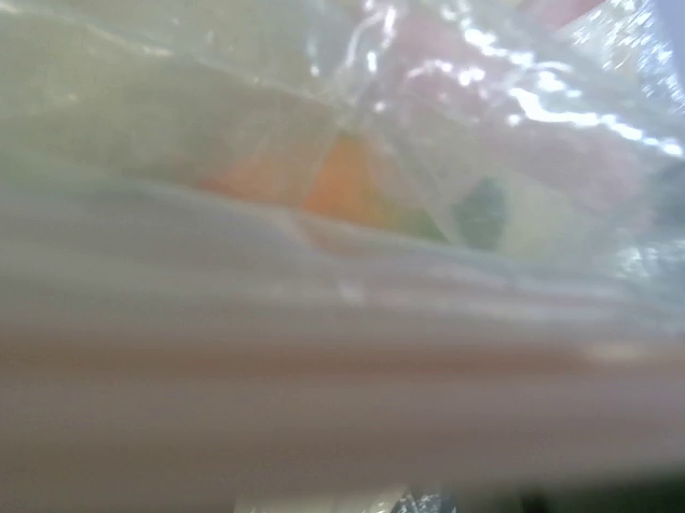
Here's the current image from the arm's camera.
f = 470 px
Question: From the camera, how far is the spot at (x=174, y=118) in inches?
Answer: 5.4 in from the camera.

Question: How far is it from the spot at (x=85, y=110) over to the spot at (x=162, y=108) in inches?
Answer: Estimated: 0.8 in.

Question: Where along the depth axis is the spot at (x=50, y=60), counting from the camera in inches?
Answer: Maybe 4.8 in.

Question: Would the spot at (x=85, y=110) be more than 8.1 in from the camera in this shot?
Answer: no

Question: Between the spot at (x=2, y=63) and the spot at (x=168, y=57), how far is it in inches?
Answer: Roughly 1.6 in in a straight line.

Question: What distance separates the spot at (x=174, y=118) from the spot at (x=50, y=60) in inches?
Answer: Looks like 1.2 in.

